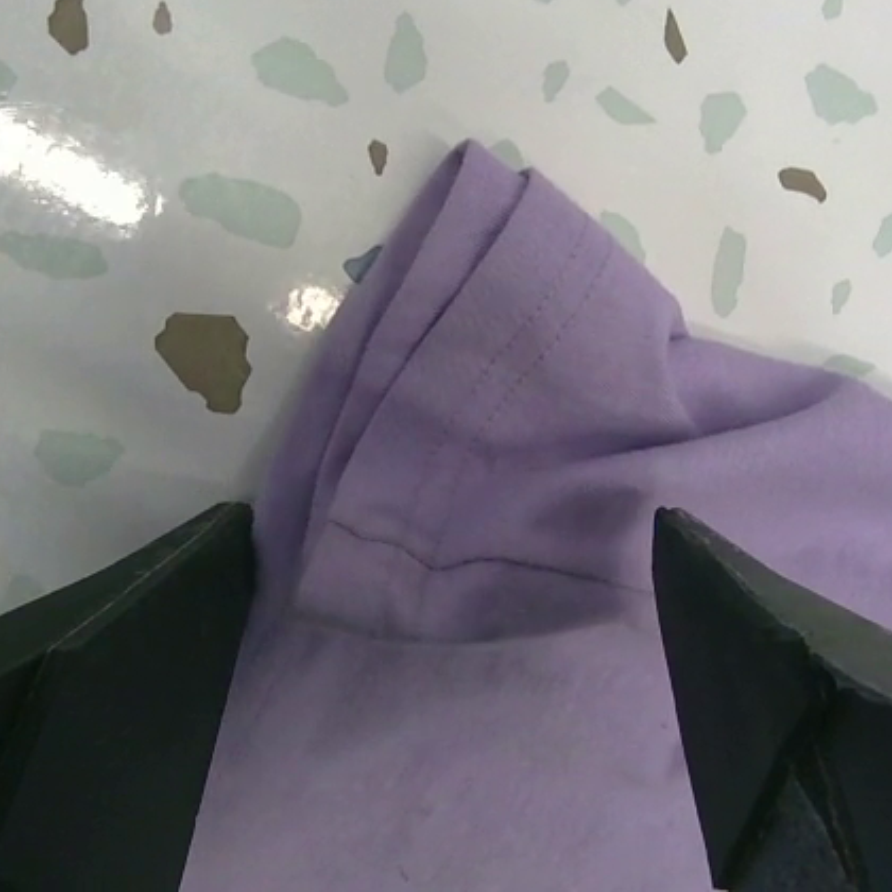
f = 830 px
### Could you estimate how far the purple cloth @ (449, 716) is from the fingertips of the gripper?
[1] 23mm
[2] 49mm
2

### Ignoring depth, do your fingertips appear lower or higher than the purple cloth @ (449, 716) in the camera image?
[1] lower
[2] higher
2

